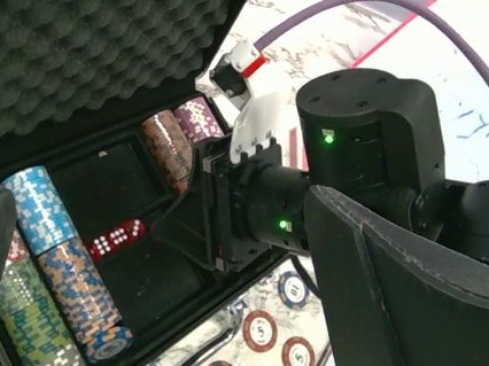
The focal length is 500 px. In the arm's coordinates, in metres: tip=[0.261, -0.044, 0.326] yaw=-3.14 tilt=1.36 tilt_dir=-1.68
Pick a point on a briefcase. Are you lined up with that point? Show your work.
Briefcase: at (57, 18)
Spot straight below the gripper: (1, 312)
Gap right in the image ≈ -0.014 m (measured parallel to the ground, though from here the point appears right of the landing spot)
Gap up in the image ≈ 0.172 m
Image right, in the arm's axes = (cos(yaw), sin(yaw)) = (cos(-3.14), sin(-3.14)) = (-1.000, -0.002)
Image up, in the arm's axes = (-sin(yaw), cos(yaw)) = (0.002, -1.000)
Move = gap right · image right + gap up · image up = -0.014 · (-1.000, -0.002) + 0.172 · (0.002, -1.000) = (0.014, -0.172) m
New position = tip + move = (0.261, -0.044) + (0.014, -0.172) = (0.275, -0.216) m
Length of the move = √(0.014² + (-0.172)²) = 0.173 m
Lined up (within 0.02 m)? 0.173 ≥ 0.02, so no
